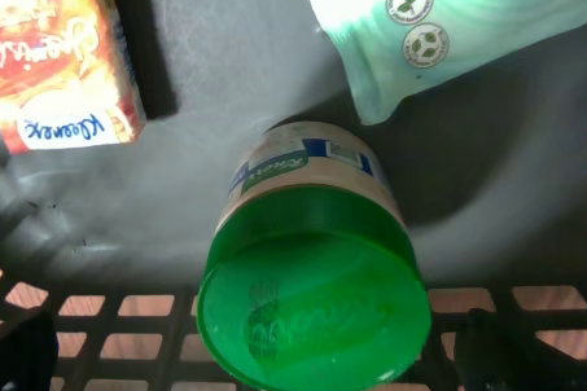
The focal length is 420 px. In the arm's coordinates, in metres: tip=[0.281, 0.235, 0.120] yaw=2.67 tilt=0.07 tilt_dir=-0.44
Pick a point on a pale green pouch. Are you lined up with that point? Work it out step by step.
Pale green pouch: pixel (425, 12)
Where the gripper would land: (253, 273)
Offset right in the picture ~ 0.051 m
Offset up in the picture ~ 0.062 m
Picture right, in the arm's axes = (cos(yaw), sin(yaw)) = (cos(2.67), sin(2.67)) = (-0.891, 0.454)
Picture up, in the arm's axes = (-sin(yaw), cos(yaw)) = (-0.454, -0.891)
Move = offset right * picture right + offset up * picture up = 0.051 * (-0.891, 0.454) + 0.062 * (-0.454, -0.891) = (-0.074, -0.032) m
Goal = tip + move = (0.281, 0.235) + (-0.074, -0.032) = (0.207, 0.203) m
Length of the move = sqrt((-0.074)**2 + (-0.032)**2) = 0.081 m
Lined up (within 0.02 m)? 0.081 >= 0.02, so no
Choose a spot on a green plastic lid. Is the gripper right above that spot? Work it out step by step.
Green plastic lid: pixel (314, 311)
Where the gripper would land: (253, 273)
Offset right in the picture ~ 0.017 m
Offset up in the picture ~ -0.011 m
Picture right, in the arm's axes = (cos(yaw), sin(yaw)) = (cos(2.67), sin(2.67)) = (-0.891, 0.454)
Picture up, in the arm's axes = (-sin(yaw), cos(yaw)) = (-0.454, -0.891)
Move = offset right * picture right + offset up * picture up = 0.017 * (-0.891, 0.454) + (-0.011) * (-0.454, -0.891) = (-0.010, 0.018) m
Goal = tip + move = (0.281, 0.235) + (-0.010, 0.018) = (0.271, 0.253) m
Length of the move = sqrt((-0.010)**2 + 0.018**2) = 0.021 m
Lined up (within 0.02 m)? 0.021 >= 0.02, so no
